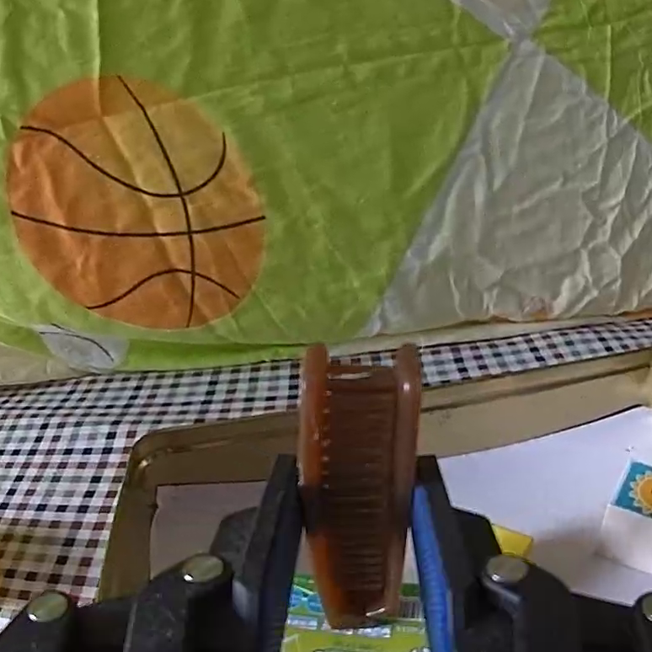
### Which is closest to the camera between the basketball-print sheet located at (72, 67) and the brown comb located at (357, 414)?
Should be the brown comb.

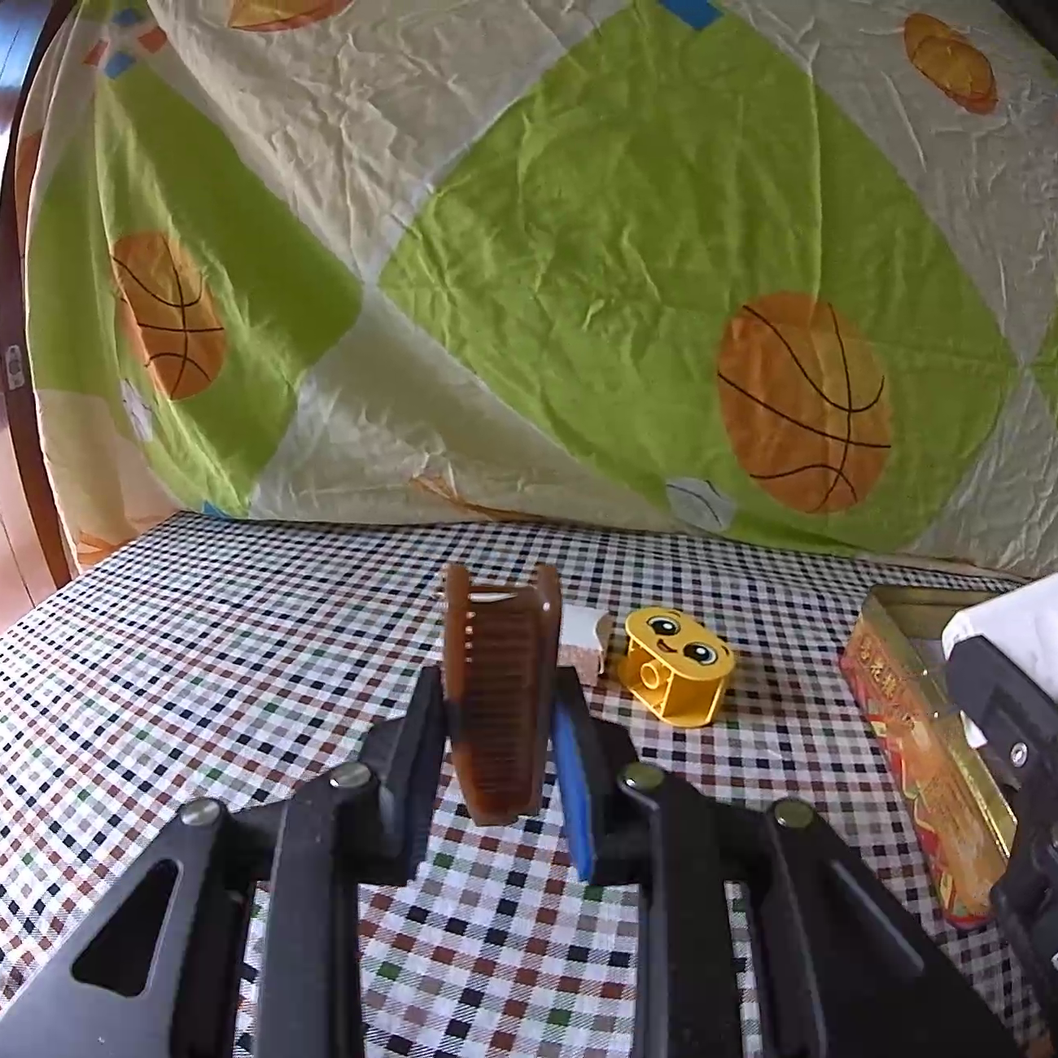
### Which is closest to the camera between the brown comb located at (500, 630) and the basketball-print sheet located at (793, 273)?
Should be the brown comb.

